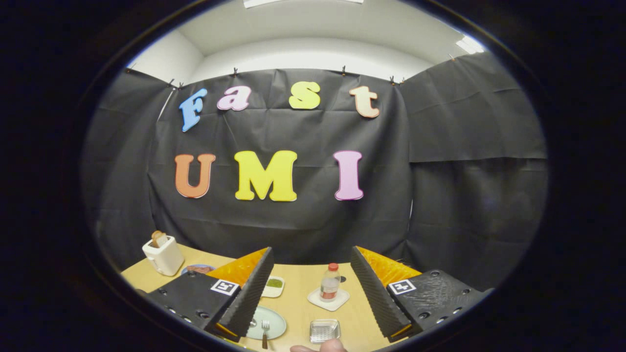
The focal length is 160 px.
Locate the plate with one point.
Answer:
[274, 320]

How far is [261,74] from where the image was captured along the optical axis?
2.762ft

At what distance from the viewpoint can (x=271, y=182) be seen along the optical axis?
82.4 cm

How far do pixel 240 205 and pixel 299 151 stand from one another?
1.564 feet

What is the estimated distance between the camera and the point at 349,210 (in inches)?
34.10

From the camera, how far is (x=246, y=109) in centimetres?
82.4

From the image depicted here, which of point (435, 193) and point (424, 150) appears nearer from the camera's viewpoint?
point (435, 193)

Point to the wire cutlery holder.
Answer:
(324, 331)

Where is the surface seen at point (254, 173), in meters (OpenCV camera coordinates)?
(-0.347, -0.036, 0.813)

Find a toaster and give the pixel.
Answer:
(163, 253)

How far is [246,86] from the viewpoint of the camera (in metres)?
0.83

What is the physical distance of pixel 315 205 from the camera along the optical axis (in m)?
0.84

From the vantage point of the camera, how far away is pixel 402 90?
0.90 m

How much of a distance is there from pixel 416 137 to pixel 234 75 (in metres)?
1.40

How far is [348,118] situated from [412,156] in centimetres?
49.6

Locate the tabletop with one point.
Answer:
(298, 300)

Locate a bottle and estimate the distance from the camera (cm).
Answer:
(330, 282), 36.3 cm

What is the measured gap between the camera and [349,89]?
930 mm

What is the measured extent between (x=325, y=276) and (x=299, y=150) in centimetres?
72.0

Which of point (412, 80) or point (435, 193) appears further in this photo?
point (412, 80)

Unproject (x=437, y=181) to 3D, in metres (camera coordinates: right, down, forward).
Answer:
(0.661, 0.013, 0.683)
